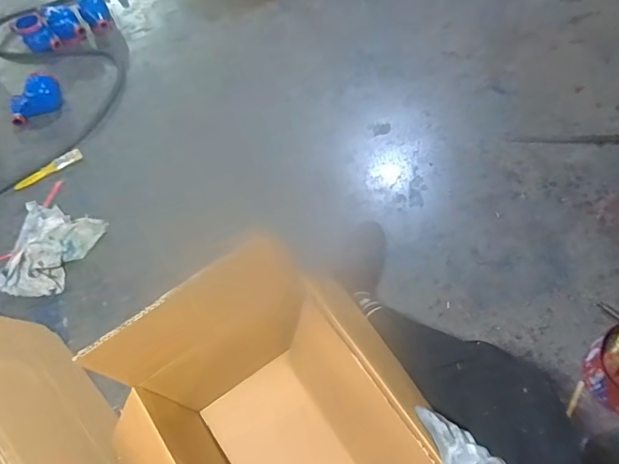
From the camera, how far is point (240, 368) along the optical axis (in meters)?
0.91

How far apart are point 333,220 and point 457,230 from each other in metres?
0.28

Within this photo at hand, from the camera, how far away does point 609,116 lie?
3.598ft

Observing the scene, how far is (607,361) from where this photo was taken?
747 millimetres

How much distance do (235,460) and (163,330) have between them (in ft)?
0.88

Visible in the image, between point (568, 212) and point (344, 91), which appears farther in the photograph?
point (344, 91)

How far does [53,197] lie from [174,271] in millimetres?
414

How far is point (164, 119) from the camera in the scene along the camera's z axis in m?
1.29

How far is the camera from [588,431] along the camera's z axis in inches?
28.38

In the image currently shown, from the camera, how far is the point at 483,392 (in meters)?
0.57

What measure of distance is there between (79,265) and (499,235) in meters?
0.94

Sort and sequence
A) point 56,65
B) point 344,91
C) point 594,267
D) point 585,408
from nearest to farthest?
point 585,408 → point 594,267 → point 344,91 → point 56,65

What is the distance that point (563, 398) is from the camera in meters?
0.76

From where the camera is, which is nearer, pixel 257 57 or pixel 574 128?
pixel 574 128

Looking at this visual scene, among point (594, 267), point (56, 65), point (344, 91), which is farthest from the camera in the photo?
point (56, 65)

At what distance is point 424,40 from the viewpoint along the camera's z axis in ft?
4.46

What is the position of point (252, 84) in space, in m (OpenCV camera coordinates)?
(-0.148, -0.395, 1.288)

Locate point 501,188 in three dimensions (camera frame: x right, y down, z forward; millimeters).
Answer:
(455, -101, 1032)

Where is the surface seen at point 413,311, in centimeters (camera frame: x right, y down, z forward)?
(22.0, 16.8, 91.8)

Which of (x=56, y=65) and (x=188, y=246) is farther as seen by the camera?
(x=56, y=65)

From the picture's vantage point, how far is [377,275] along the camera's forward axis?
0.97m

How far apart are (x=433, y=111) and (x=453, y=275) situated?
19.35 inches

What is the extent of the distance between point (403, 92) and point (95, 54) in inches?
35.52
